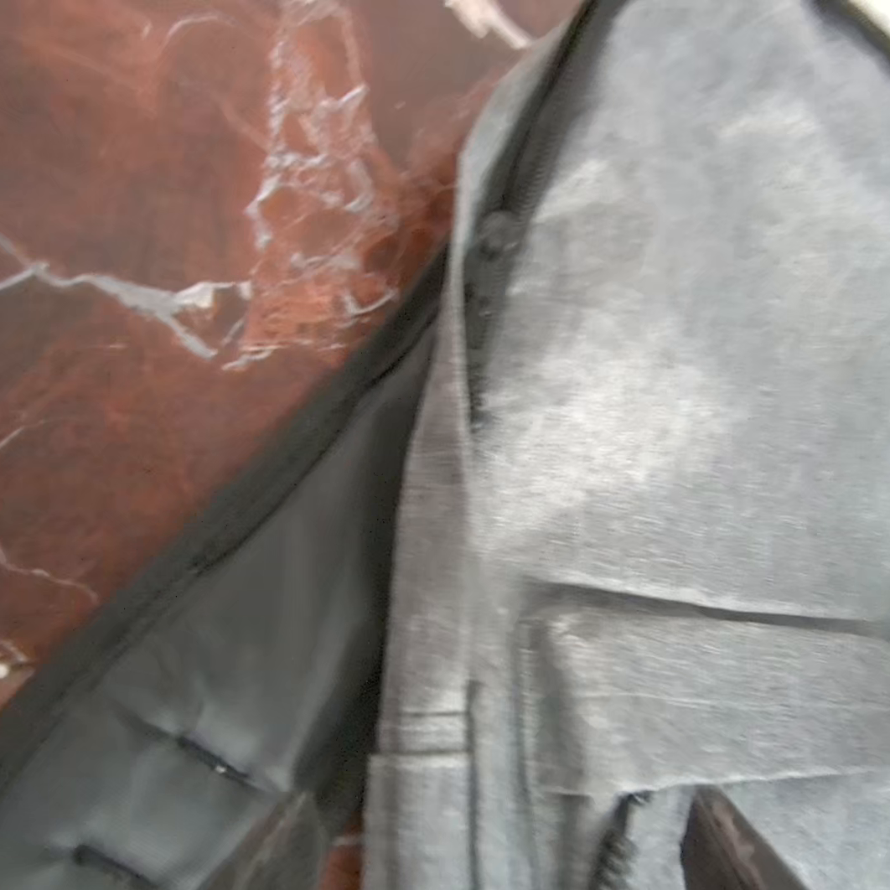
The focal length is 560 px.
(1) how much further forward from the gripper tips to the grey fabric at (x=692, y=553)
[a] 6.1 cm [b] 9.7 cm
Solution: [b]
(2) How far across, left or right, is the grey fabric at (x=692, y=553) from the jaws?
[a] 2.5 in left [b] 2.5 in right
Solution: [b]
